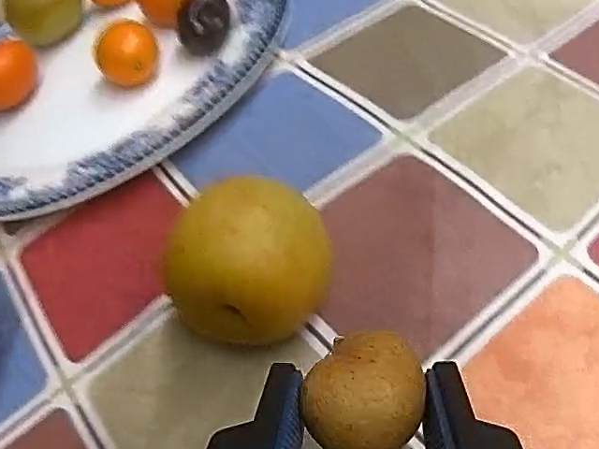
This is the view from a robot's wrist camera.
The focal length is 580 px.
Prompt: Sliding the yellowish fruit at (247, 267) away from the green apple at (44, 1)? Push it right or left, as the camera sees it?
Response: right

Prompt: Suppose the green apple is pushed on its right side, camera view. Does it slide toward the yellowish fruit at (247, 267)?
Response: no

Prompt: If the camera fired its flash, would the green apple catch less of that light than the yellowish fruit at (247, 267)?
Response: yes

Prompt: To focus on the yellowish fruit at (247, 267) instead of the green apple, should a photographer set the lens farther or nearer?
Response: nearer

